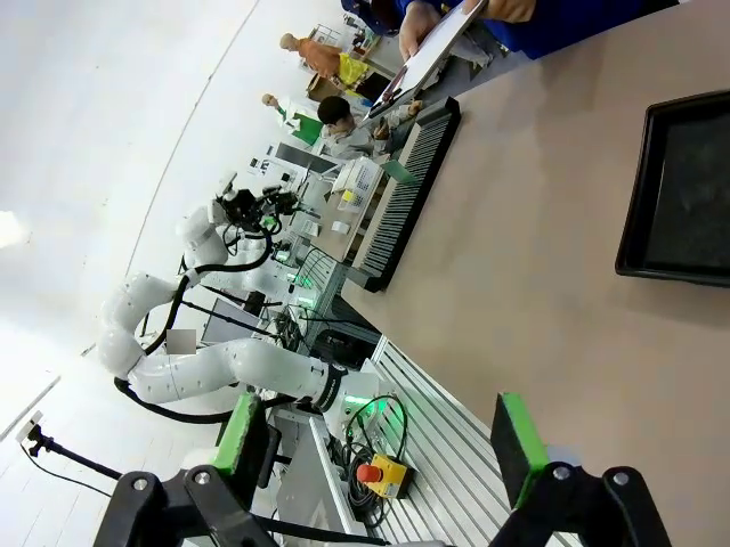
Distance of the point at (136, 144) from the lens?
437.3 cm
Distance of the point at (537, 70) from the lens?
63.0 cm
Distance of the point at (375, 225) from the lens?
114.5 cm
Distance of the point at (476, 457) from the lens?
64.8 cm
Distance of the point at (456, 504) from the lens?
62.9 cm
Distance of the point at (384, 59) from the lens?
386.8 cm
